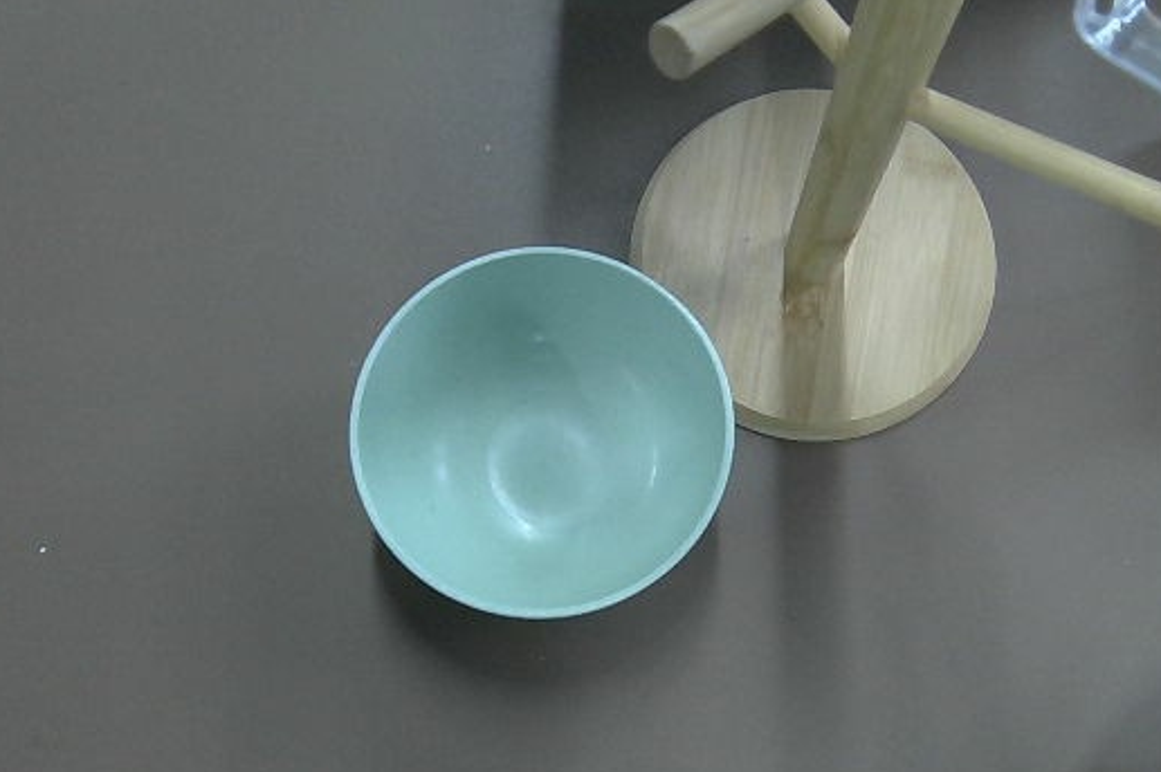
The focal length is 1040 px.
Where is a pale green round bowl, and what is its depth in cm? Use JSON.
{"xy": [544, 434], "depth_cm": 41.6}
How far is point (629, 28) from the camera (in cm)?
45.9
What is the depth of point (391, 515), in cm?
36.8
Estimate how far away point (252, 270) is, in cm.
43.6
